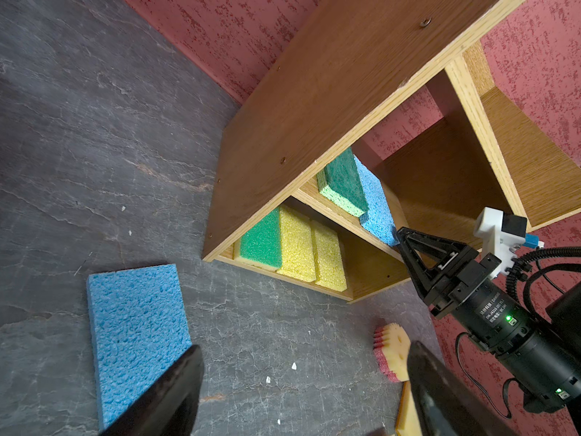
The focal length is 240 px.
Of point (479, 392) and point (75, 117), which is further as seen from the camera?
point (479, 392)

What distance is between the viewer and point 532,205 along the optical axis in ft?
1.060

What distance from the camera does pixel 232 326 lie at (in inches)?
12.45

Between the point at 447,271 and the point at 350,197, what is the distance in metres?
0.133

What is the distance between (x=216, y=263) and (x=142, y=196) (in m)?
0.120

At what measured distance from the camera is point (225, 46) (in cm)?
52.1

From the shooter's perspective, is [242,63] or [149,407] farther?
[242,63]

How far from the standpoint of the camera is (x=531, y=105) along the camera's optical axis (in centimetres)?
55.4

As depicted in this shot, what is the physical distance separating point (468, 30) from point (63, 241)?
35.6 centimetres

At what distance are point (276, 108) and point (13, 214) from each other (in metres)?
0.276

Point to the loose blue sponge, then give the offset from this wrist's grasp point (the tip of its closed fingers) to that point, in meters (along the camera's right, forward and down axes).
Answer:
(137, 340), offset (-0.145, 0.141, 0.054)

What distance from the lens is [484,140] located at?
194 millimetres

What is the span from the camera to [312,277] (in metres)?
0.410

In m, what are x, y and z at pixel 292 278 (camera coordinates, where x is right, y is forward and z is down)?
(0.005, 0.401, 0.092)

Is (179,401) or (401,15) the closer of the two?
(179,401)

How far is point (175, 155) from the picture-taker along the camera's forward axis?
0.379 meters

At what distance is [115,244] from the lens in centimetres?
27.3

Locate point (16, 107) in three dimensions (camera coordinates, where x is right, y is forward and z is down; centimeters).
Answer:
(-28.0, 26.9, -10.7)
